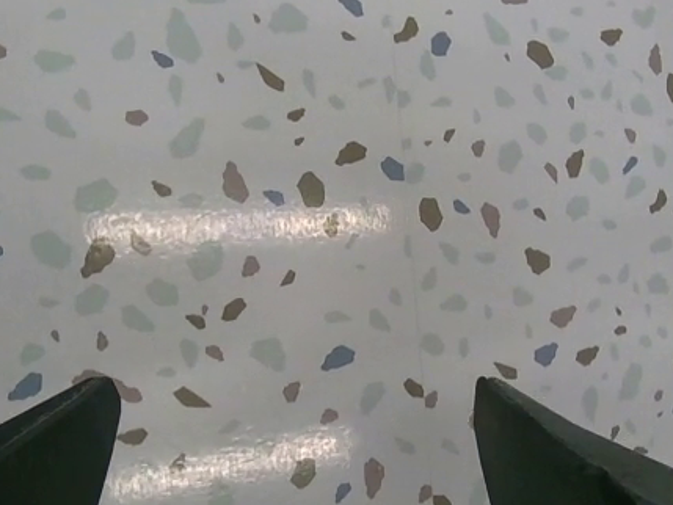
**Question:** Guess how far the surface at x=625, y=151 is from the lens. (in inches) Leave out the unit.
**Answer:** 16.0

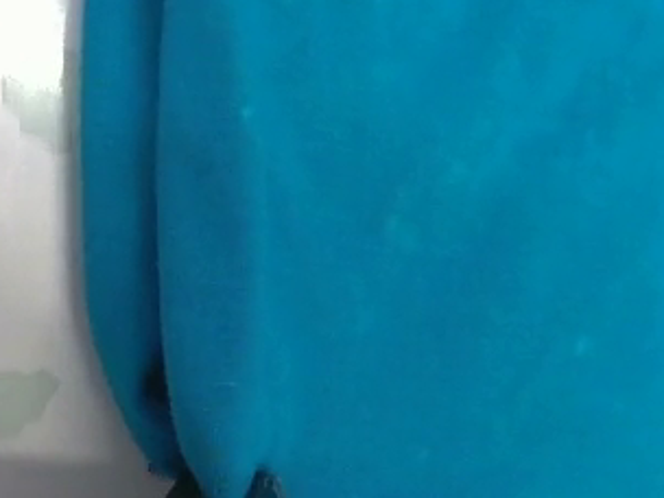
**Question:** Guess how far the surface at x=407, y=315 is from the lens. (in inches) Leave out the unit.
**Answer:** 6.4

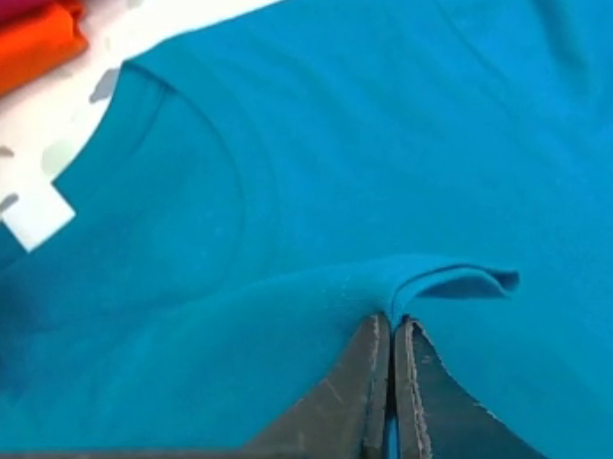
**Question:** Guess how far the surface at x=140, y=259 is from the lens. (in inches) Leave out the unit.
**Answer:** 12.2

